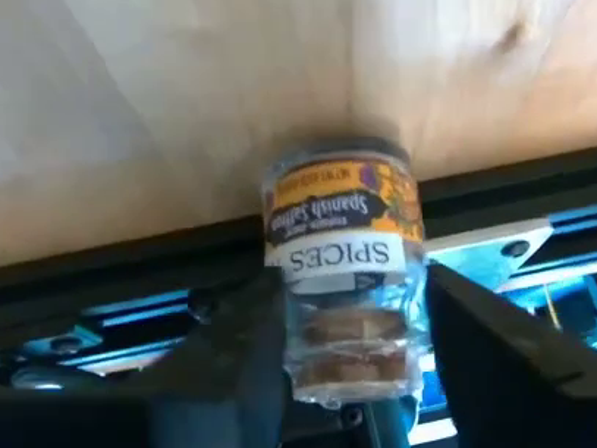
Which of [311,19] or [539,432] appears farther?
[311,19]

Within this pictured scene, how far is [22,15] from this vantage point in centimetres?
8.1

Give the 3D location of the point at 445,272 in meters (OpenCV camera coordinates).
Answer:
(0.032, 0.010, 0.102)

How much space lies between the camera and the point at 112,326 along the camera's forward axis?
16.3 centimetres

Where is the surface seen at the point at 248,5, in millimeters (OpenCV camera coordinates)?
(-9, -40, 86)

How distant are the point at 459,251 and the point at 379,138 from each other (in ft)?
0.150

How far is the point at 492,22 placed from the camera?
0.099 metres

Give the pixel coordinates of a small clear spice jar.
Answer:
(339, 265)

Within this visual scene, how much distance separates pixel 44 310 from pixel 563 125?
0.166 m

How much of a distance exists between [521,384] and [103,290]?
12.4 centimetres

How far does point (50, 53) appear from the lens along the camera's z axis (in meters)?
0.088

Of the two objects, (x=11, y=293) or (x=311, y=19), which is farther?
(x=11, y=293)

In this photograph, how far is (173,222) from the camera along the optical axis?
147 millimetres

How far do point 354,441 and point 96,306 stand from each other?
0.283 feet

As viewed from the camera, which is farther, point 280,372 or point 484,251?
point 484,251

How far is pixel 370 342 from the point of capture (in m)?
0.101

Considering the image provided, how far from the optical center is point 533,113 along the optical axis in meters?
0.128

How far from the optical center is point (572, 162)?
146 mm
